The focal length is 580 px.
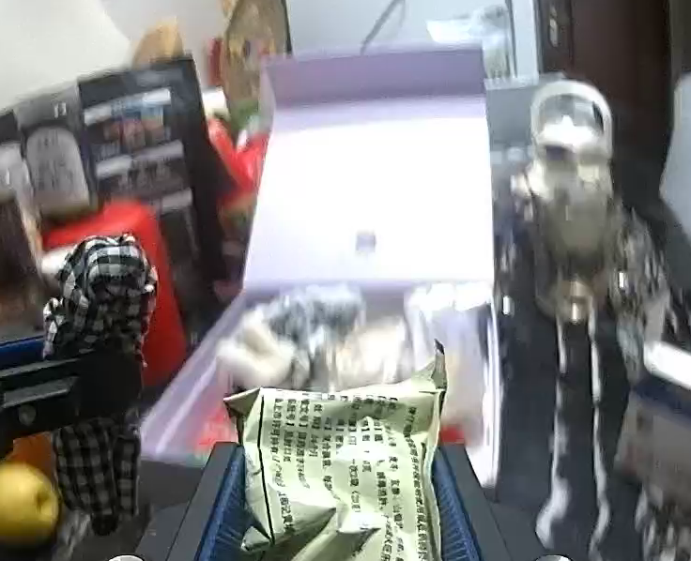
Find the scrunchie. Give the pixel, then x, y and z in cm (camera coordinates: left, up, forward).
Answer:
[102,313], at (6.9, -0.9, 15.5)

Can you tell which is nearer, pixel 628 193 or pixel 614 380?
pixel 614 380

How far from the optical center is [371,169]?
54.5cm

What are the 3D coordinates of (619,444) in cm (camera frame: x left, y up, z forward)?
(-18.0, -10.6, 33.8)

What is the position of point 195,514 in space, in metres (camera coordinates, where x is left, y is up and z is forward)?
(0.025, -0.039, 0.089)

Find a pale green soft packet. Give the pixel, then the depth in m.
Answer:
(351,509), 0.110 m

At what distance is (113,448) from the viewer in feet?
0.535

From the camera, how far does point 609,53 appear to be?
3.412 meters

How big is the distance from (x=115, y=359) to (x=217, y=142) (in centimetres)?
42.7

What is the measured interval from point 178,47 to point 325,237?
0.794 ft

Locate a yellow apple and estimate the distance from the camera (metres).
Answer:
(18, 500), 0.308 metres

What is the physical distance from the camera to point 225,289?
595 mm

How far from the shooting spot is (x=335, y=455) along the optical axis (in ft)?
0.391

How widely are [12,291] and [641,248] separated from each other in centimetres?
68.0

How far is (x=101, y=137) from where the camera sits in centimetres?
50.5

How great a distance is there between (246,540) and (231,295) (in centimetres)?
50.1

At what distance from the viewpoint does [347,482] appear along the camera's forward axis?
0.115 m

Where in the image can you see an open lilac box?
(370,191)

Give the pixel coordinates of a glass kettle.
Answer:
(576, 229)

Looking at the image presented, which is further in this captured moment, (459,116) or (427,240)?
(459,116)

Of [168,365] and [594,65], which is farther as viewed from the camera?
[594,65]

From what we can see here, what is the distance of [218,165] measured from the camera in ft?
1.822
